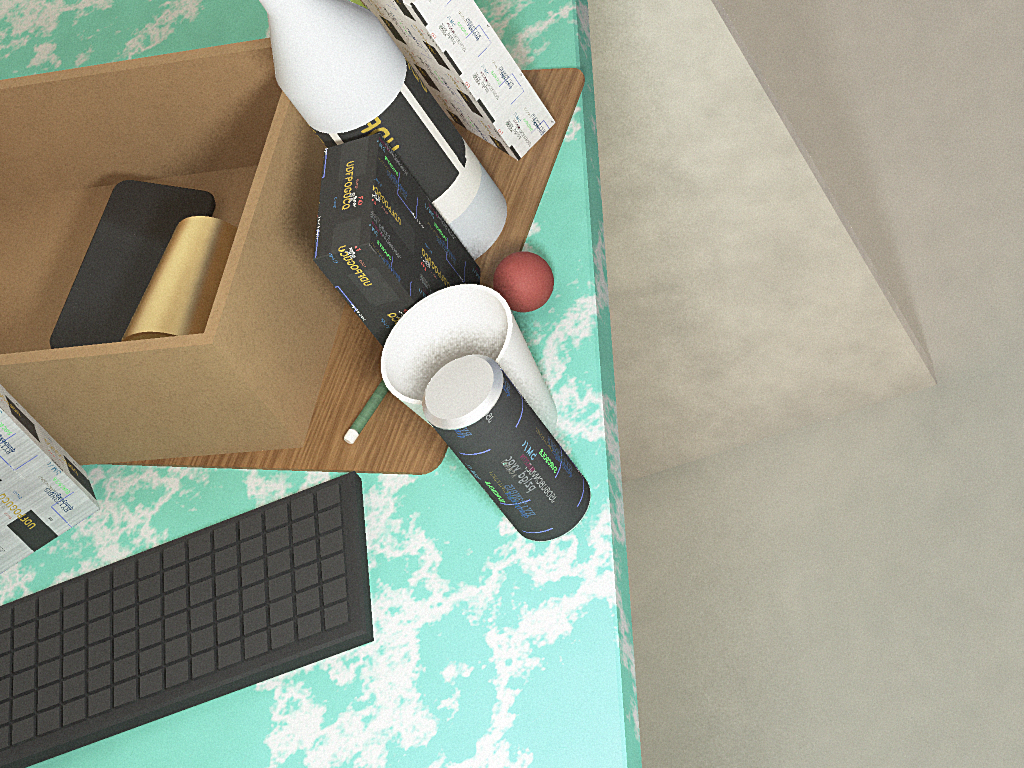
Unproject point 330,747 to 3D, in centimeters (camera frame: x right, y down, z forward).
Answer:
(-11.1, 22.2, 184.2)

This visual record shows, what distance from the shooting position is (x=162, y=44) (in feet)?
7.617

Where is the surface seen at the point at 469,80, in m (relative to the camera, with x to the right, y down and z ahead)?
(-0.028, -0.202, 2.007)

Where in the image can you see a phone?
[124,259]

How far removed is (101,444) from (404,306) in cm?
27.1

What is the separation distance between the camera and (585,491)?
185.4 centimetres

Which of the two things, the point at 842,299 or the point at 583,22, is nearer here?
the point at 583,22

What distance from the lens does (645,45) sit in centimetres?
253.6

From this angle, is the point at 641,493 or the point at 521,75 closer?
the point at 521,75

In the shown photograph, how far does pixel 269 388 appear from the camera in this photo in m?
1.968

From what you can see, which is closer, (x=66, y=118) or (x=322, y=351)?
(x=322, y=351)

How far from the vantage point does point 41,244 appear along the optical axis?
2.237 metres

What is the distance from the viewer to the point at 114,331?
82.74 inches

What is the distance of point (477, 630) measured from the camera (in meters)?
1.844

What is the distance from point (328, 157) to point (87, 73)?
289mm

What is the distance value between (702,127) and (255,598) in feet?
2.784

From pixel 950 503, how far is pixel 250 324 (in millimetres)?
1043

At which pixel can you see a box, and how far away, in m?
[383, 235], 1.883 m

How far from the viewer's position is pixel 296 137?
202.2cm
